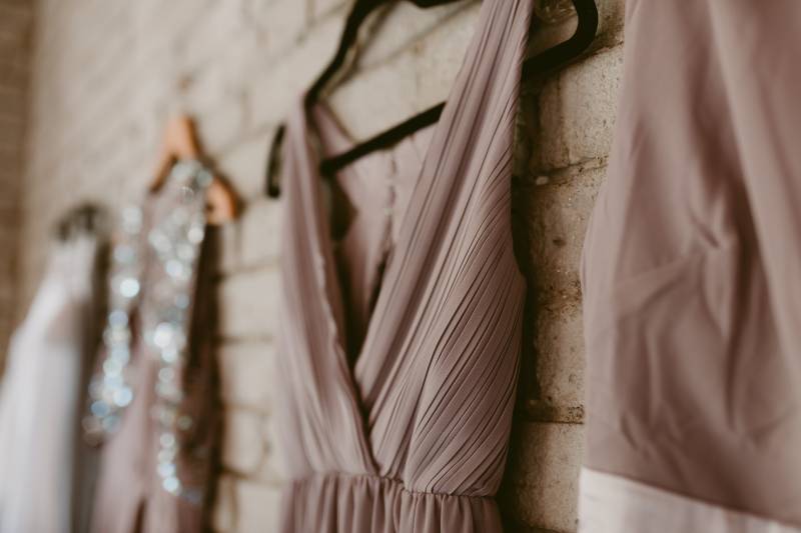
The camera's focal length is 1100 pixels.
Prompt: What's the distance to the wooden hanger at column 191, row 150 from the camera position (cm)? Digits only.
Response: 154.2

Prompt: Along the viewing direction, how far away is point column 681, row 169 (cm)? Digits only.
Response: 75.8

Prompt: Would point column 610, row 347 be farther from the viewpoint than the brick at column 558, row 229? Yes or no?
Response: no

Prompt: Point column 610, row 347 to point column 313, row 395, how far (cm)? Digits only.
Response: 37.3

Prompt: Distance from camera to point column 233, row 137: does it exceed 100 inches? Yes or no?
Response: no

